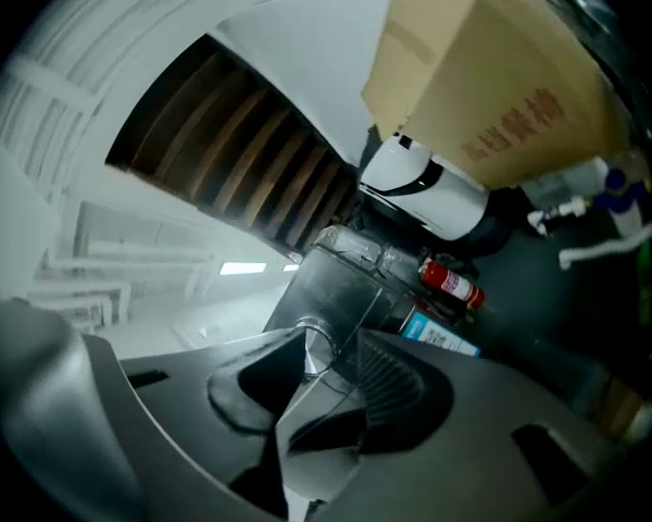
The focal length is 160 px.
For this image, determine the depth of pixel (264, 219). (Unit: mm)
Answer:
Maybe 1591mm.
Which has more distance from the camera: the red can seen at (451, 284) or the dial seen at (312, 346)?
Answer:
The red can is deeper.
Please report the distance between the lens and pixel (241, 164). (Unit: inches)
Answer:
47.2in, roughly.
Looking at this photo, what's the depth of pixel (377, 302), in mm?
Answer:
That's 171mm.
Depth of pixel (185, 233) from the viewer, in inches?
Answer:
61.3in or so.
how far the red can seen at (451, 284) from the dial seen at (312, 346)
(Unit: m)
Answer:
It comes to 0.929m.
